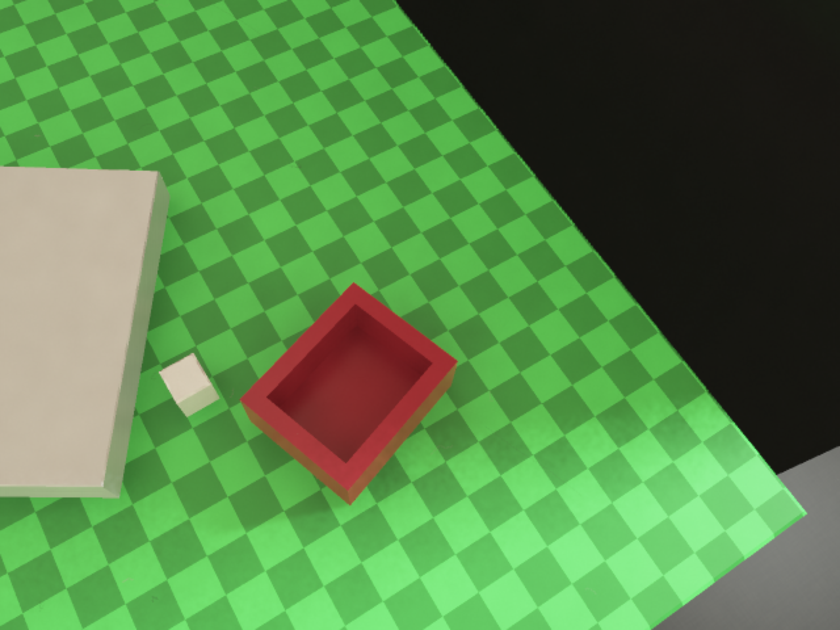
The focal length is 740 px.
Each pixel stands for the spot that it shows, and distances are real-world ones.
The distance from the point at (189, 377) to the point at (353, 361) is 82 millimetres.
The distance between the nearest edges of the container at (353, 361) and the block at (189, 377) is 20 millimetres.
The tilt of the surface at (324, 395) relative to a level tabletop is 0°.
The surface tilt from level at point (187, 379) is 0°.
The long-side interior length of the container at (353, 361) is 64 millimetres.
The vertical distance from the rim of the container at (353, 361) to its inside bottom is 27 millimetres.
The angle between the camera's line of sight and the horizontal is 65°.
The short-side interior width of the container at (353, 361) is 50 millimetres.
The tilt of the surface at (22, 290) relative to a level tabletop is 0°.
